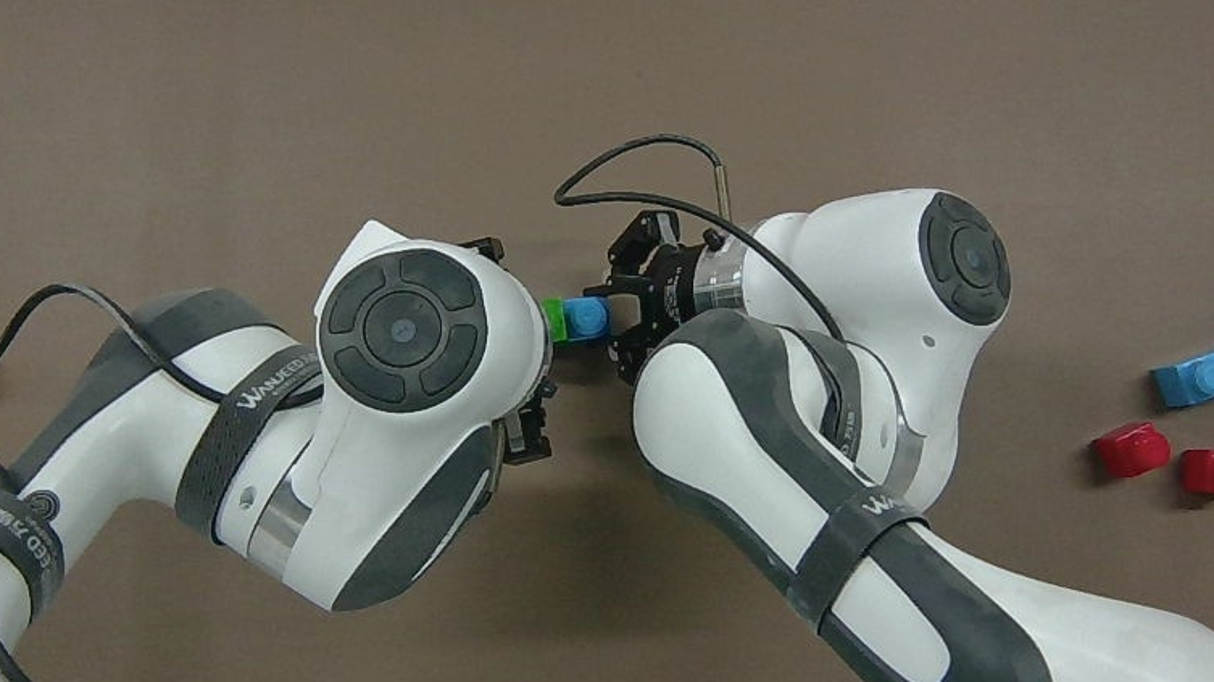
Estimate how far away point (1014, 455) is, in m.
0.844
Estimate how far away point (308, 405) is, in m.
0.494
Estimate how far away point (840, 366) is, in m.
0.542
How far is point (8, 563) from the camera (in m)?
0.425
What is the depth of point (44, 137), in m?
0.876
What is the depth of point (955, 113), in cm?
87.8
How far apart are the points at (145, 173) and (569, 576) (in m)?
0.458
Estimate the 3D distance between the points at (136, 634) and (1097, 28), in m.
0.877
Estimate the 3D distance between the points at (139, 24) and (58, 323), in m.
0.245
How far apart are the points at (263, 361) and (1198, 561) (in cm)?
70.8
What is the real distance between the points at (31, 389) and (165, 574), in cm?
17.7
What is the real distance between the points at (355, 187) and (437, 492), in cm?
44.5
